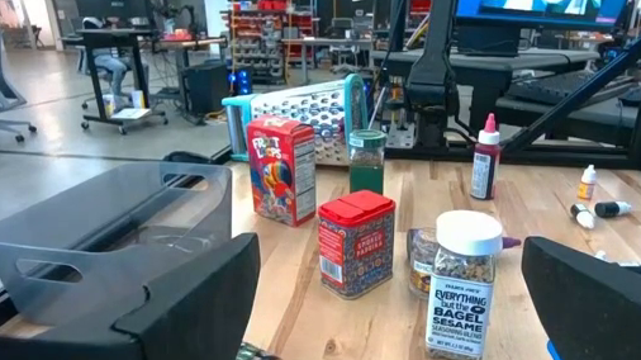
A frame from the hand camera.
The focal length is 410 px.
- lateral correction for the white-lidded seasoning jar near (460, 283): 2.6 inches right.
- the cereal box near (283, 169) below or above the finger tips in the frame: Above.
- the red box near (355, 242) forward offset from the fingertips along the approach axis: 9.5 inches.
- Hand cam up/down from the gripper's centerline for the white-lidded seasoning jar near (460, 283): Down.
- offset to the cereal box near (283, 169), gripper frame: 4.0 inches left, 4.2 inches down and 15.5 inches forward.
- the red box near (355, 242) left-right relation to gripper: Left.
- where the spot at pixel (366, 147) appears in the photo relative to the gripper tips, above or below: Above.
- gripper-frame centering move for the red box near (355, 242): 0.5 inches left and 5.1 inches down.
